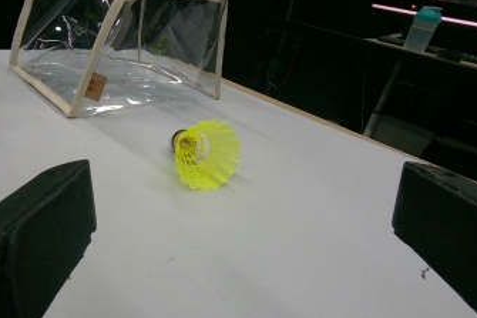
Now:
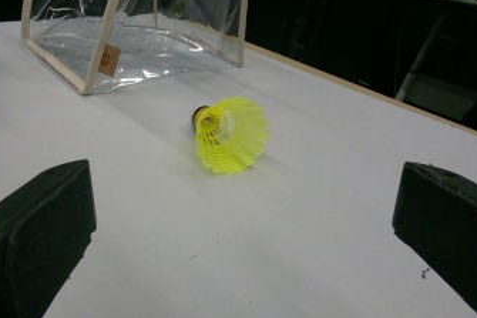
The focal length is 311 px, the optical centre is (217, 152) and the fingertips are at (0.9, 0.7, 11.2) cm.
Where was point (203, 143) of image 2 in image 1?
[181, 162]
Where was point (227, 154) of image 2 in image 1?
[203, 173]
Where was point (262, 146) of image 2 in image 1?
[235, 165]
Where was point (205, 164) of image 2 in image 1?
[183, 180]
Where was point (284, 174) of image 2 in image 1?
[255, 192]
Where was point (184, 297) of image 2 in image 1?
[162, 295]
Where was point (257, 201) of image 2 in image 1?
[230, 214]
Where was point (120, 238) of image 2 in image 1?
[101, 243]
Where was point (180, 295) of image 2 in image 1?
[158, 294]
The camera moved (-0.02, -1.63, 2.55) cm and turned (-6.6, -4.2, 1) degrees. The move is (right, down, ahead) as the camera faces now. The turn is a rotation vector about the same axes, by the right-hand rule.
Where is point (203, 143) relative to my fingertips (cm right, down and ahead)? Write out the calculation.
Same point in image 1: (181, 162)
Lens distortion: small
With the camera's turn undone = (181, 162) rotated by (6.6, 4.2, -1) degrees = (204, 127)
Shift in y = 127 - 143 = -16 px
Pixels from centre = 127 - 152 = -25 px
Depth = (focal length · move down - pixels from centre · move ahead) / shift = (311 · (-1.63) - (-25) · 2.55) / (-16) = (-506.93 - (-63.75)) / (-16) = -443.18 / (-16) = 27.7 cm
Right of the camera = (x - centre x) · depth / focal length = (203 - 217) · 27.7 / 311 = -1.2 cm
Down from the camera = (y - centre y) · depth / focal length = (143 - 152) · 27.7 / 311 = -0.8 cm
Offset = (right, down, depth) - fingertips = (-1.2, -0.8, 27.7) - (0.9, 0.7, 11.2) = (-2.1, -1.5, 16.5) cm
Between the fingers? no
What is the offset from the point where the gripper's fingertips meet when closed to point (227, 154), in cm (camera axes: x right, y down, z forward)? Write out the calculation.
Same point in image 1: (203, 173)
Lens distortion: small
With the camera's turn undone = (203, 173) rotated by (6.6, 4.2, -1) degrees = (226, 137)
Shift in y = 137 - 154 = -17 px
Pixels from centre = 137 - 152 = -15 px
Depth = (focal length · move down - pixels from centre · move ahead) / shift = (311 · (-1.63) - (-15) · 2.55) / (-17) = (-506.93 - (-38.25)) / (-17) = -468.68 / (-17) = 27.6 cm
Right of the camera = (x - centre x) · depth / focal length = (227 - 217) · 27.6 / 311 = 0.9 cm
Down from the camera = (y - centre y) · depth / focal length = (154 - 152) · 27.6 / 311 = 0.2 cm
Offset = (right, down, depth) - fingertips = (0.9, 0.2, 27.6) - (0.9, 0.7, 11.2) = (0.0, -0.5, 16.4) cm
Between the fingers? no
